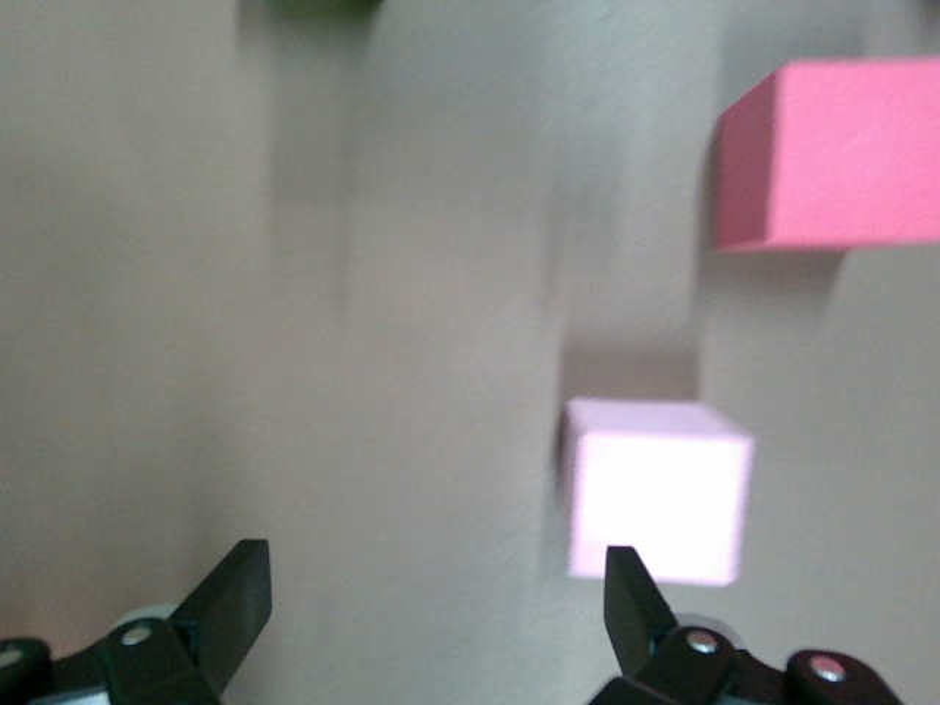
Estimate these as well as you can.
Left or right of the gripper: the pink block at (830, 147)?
right
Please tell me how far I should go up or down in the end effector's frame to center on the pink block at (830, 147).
up: 132 millimetres
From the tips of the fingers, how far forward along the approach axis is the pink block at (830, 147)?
42 millimetres
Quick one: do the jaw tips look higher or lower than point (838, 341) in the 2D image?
lower
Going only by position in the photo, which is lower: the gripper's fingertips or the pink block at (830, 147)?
the gripper's fingertips
